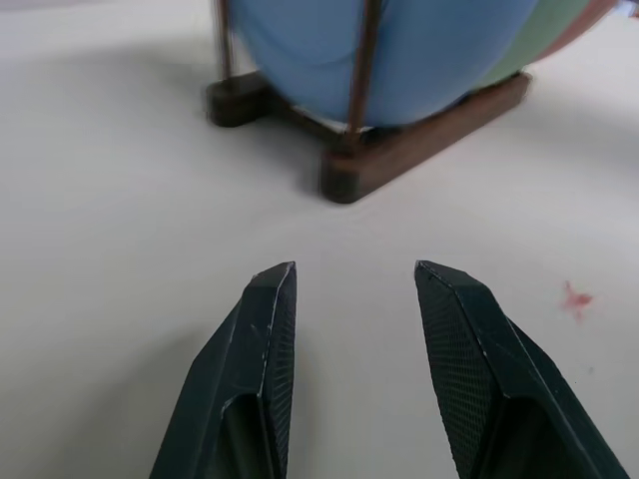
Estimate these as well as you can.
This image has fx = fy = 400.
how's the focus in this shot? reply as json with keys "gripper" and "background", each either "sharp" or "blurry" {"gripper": "sharp", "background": "blurry"}
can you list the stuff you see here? two black gripper fingers, a brown rack, blue, green and reddish rounded items in it, and a small red mark on a white surface.
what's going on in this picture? an open black two-finger gripper is over a white surface, with a dark brown rack holding rounded blue, green and reddish items just ahead of it.
Identify the one closer to the camera: pixel 161,337 or the rack located at 419,139. Reply in plain English. The nearer to the camera, of pixel 161,337 and the rack located at 419,139, is pixel 161,337.
Tell me how much more distant pixel 393,40 is than pixel 335,420. Roughly is fine. Reply in plain English. With pixel 335,420 set to zero depth, pixel 393,40 sits at 5 cm.
